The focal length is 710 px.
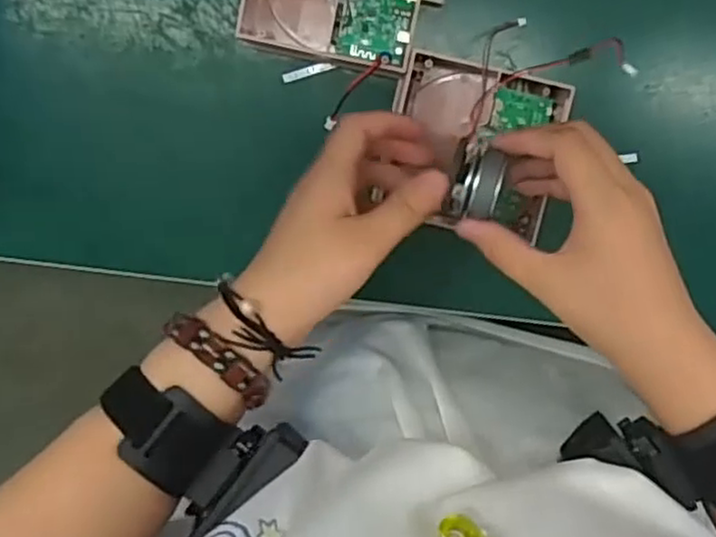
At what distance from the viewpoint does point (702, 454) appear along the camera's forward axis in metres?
0.303

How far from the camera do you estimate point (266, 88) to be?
45.0cm

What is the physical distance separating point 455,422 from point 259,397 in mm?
102

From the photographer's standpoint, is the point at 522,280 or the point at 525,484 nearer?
the point at 525,484

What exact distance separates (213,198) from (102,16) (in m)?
0.132

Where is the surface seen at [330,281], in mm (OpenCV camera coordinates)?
(-12, 5, 324)

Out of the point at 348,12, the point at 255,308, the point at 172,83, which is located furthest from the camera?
the point at 172,83

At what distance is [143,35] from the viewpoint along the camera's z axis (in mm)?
438

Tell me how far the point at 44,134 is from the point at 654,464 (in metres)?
0.404

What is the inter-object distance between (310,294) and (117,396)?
0.092 m

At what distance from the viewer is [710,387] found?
0.297 m

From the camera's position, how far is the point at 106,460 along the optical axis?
303mm

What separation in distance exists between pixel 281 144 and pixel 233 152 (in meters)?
0.033

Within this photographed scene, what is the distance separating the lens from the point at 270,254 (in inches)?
12.87

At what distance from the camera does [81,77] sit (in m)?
0.450

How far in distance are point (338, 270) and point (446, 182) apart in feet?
0.210

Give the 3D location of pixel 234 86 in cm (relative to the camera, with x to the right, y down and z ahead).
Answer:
(-7.9, -11.8, 45.0)

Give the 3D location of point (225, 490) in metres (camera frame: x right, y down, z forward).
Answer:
(-0.057, 0.096, 0.327)

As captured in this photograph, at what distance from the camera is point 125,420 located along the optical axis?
1.023 feet

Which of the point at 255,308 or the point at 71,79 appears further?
the point at 71,79

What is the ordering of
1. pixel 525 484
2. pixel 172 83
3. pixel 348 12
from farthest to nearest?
1. pixel 172 83
2. pixel 348 12
3. pixel 525 484

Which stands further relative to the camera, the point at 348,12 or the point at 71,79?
the point at 71,79

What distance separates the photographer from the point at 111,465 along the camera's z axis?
0.303 metres
